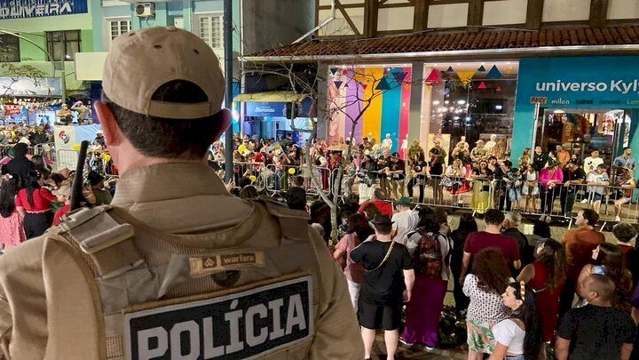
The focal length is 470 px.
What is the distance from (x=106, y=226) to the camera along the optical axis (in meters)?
1.01

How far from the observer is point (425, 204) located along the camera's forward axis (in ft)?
38.7

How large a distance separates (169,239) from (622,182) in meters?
12.0

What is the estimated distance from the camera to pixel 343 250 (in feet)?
16.6

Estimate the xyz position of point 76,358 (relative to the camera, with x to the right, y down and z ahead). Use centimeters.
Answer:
(-50, 37, 96)

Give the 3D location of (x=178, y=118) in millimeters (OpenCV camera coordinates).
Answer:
(-355, -155, 1175)

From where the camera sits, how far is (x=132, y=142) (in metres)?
1.19

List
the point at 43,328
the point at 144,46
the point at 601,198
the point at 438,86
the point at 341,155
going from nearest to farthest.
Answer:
the point at 43,328 < the point at 144,46 < the point at 601,198 < the point at 341,155 < the point at 438,86

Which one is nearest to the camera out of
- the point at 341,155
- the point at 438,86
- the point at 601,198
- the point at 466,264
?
the point at 466,264

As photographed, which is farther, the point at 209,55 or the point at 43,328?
the point at 209,55

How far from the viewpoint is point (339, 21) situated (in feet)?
52.7

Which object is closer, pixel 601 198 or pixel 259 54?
pixel 601 198

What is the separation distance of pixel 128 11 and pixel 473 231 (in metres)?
20.0

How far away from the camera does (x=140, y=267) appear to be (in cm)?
103

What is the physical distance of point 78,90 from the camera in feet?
76.1

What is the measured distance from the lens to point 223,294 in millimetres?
1148

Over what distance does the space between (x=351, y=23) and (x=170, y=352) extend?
15892 mm

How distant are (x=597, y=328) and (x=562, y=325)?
0.23m

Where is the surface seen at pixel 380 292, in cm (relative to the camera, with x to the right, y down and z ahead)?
(60, 110, 457)

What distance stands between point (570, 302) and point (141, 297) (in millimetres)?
5550

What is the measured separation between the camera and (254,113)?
18.5 m

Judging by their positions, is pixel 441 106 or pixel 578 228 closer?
pixel 578 228

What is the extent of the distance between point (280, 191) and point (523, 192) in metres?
6.00
